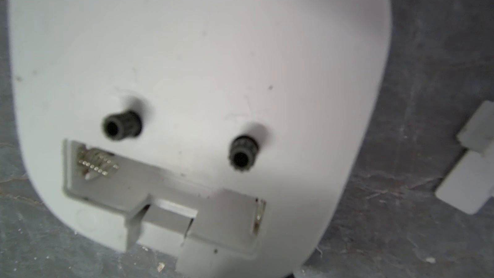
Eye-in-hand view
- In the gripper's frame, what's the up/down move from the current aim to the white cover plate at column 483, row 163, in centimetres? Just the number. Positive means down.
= -4.3
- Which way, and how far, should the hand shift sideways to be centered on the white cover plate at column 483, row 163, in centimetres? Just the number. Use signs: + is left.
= -8.7
